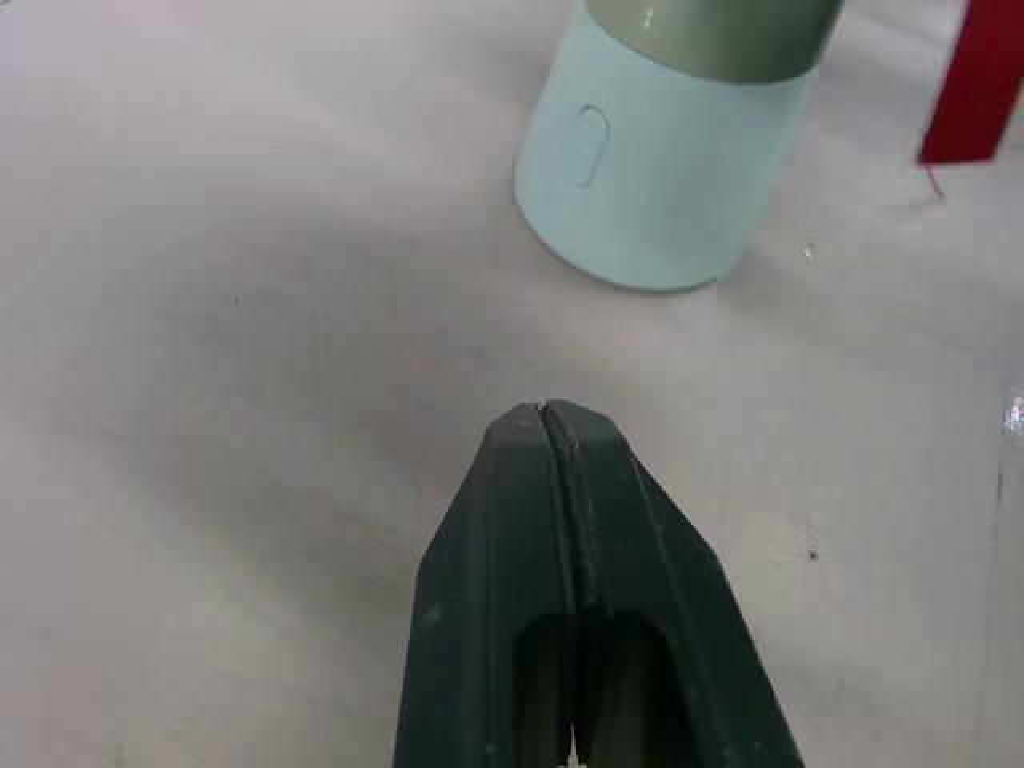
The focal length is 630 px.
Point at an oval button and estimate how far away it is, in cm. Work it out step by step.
Pixel: (588, 136)
Edges: (572, 182), (596, 111)
Apparent span = sqrt((596 - 572)**2 + (182 - 111)**2) = 75 px
True span ~ 2.1 cm
Distance = focal length * true span / apparent span = 630 * 2.1 / 75 = 17.6 cm
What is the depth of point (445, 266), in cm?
19.0
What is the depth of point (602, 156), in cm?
16.9
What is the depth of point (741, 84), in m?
0.15
